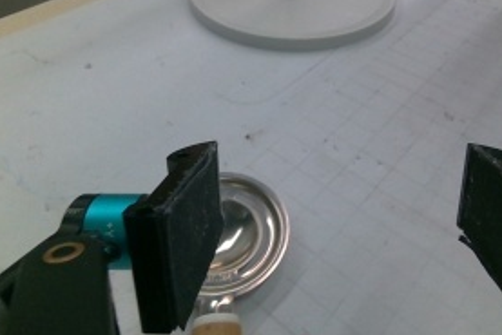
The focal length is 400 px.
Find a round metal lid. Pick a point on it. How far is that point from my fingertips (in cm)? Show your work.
Where the fingertips would meet: pixel (336, 176), depth ≈ 11.4 cm
Round metal lid: pixel (256, 232), depth ≈ 20.9 cm
Ahead = object depth - fingertip depth = 20.9 - 11.4 = 9.5 cm
Right of the fingertips ≈ -3.4 cm
Down from the fingertips ≈ 3.6 cm
Distance = sqrt(ahead^2 + right^2 + down^2) = sqrt(9.5^2 + (-3.4)^2 + 3.6^2) = 10.7 cm
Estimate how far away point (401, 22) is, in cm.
37.6
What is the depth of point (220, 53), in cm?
33.2
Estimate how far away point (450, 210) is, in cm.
23.3
